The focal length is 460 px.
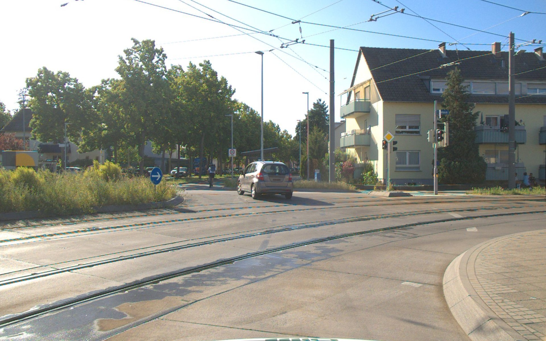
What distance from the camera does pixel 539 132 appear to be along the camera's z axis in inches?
1495

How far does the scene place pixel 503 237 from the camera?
883 cm

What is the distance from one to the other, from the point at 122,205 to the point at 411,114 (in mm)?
27848

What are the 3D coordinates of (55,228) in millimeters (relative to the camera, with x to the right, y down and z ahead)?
(-5061, 1316, 10454)

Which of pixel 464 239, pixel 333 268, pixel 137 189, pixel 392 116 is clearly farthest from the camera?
pixel 392 116

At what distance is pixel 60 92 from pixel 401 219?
4421 centimetres

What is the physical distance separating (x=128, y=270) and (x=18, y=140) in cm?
7515

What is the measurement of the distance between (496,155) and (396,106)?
9.27 metres

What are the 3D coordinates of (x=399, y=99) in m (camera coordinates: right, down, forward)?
(9.61, -5.16, 36.17)

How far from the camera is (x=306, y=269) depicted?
6.75m

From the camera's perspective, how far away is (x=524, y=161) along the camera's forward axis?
124 feet

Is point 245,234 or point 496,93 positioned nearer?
point 245,234

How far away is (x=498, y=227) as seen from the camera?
11372mm

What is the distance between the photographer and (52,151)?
68.5 metres

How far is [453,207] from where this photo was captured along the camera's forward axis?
16.0 metres

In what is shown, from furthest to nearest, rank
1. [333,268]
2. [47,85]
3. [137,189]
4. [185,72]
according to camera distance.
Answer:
1. [185,72]
2. [47,85]
3. [137,189]
4. [333,268]

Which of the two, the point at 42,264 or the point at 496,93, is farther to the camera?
the point at 496,93

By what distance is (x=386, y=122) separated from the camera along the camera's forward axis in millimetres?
36456

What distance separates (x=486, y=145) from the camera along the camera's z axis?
37.5 m

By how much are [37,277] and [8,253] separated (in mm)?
2121

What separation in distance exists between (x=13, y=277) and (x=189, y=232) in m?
4.35

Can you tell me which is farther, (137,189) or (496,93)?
(496,93)

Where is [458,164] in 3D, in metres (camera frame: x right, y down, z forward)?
(12.49, -0.24, 31.68)
